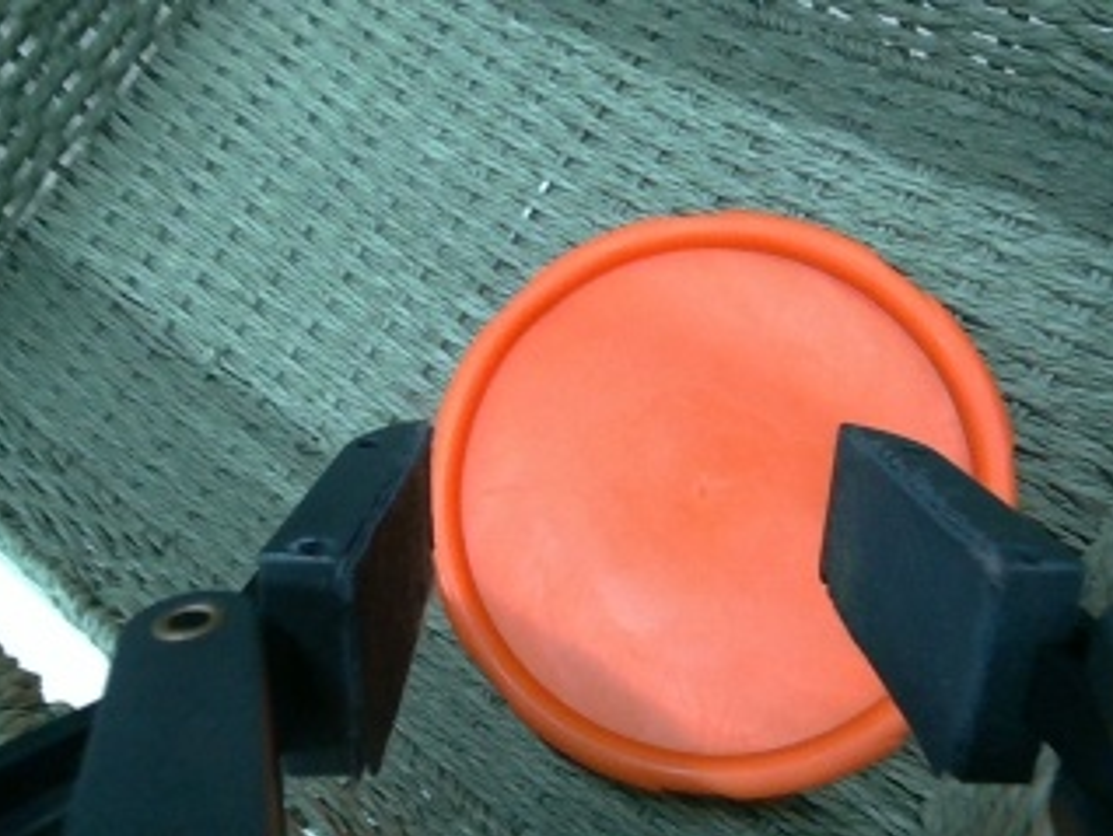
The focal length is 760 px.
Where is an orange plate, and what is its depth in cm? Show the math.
Pixel: (719, 334)
Endpoints: (585, 765), (825, 232)
Size in the image = sqrt((825 - 585)**2 + (765 - 232)**2) = 585 px
Physical size ~ 14.9 cm
Distance from the camera = focal length * physical size / size in the image = 760 * 14.9 / 585 = 19.4 cm
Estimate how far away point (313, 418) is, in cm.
25.3
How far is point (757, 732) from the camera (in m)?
0.183
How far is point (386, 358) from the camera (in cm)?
25.2
